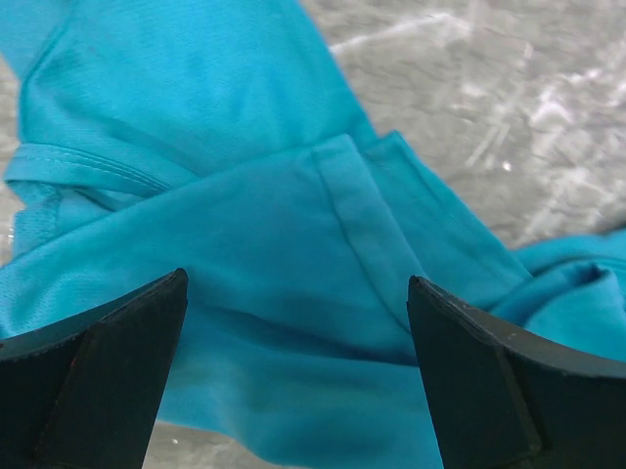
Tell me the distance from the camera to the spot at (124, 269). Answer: 153 millimetres.
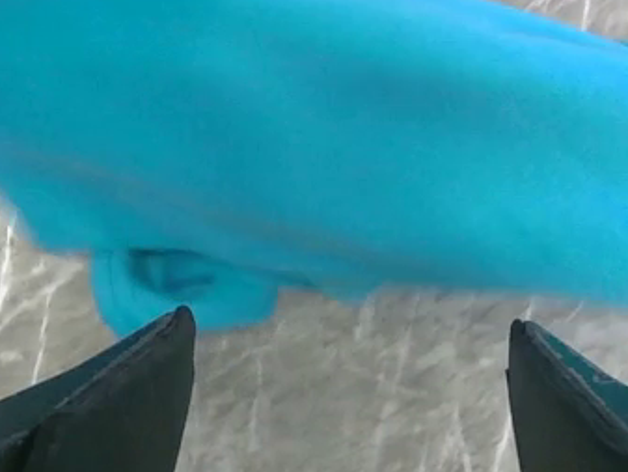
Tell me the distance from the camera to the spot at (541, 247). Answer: 207 millimetres.
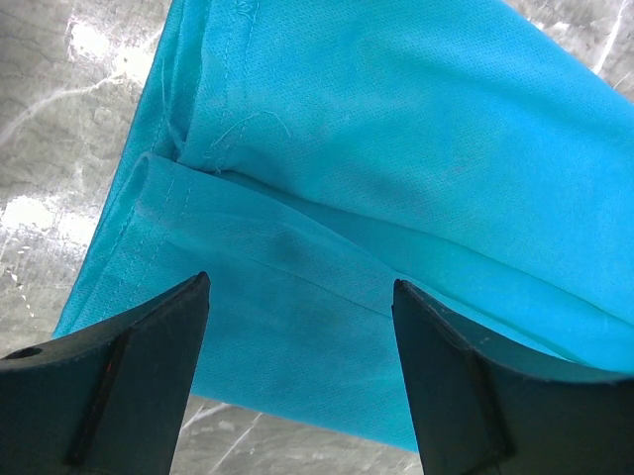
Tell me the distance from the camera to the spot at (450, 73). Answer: 179 millimetres.
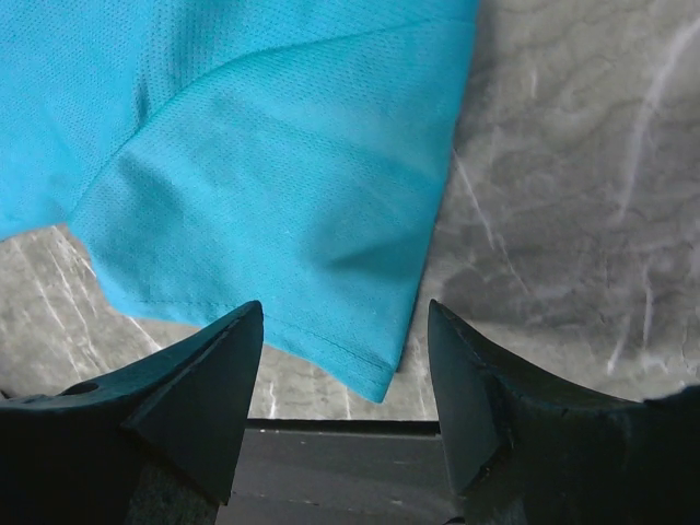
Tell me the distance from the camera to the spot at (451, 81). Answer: 110 millimetres.
